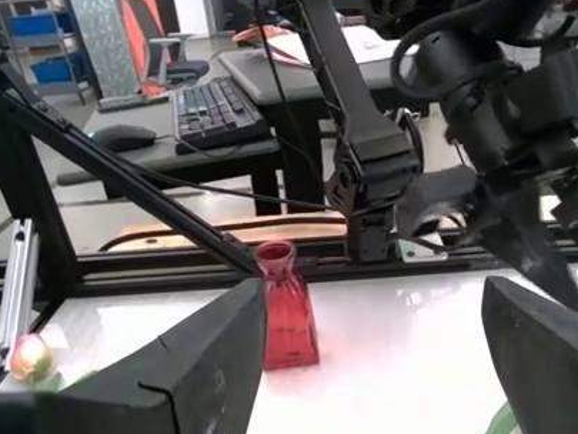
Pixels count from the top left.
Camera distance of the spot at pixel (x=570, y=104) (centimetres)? Maybe 23.2 cm.
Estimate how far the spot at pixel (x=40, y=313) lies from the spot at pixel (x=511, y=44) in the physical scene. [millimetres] Just about 533 mm.
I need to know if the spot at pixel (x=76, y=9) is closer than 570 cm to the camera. yes
